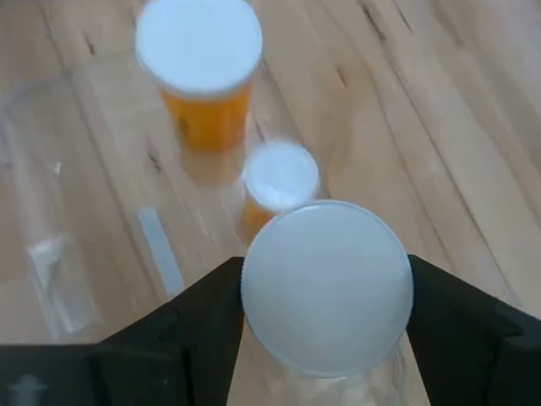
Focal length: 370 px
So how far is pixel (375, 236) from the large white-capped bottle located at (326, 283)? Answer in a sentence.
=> Going straight from pixel (375, 236) to the large white-capped bottle located at (326, 283) covers 2 centimeters.
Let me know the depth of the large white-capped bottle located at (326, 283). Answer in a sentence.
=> In camera coordinates, the large white-capped bottle located at (326, 283) has a depth of 10 centimeters.
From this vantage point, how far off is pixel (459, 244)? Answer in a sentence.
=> The estimated depth of pixel (459, 244) from the camera is 21 centimeters.
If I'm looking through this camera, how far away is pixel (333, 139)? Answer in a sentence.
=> Pixel (333, 139) is at a depth of 22 centimeters.
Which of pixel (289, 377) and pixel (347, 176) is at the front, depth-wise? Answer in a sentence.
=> When pixel (289, 377) and pixel (347, 176) are compared by distance to the camera, the closer is pixel (289, 377).
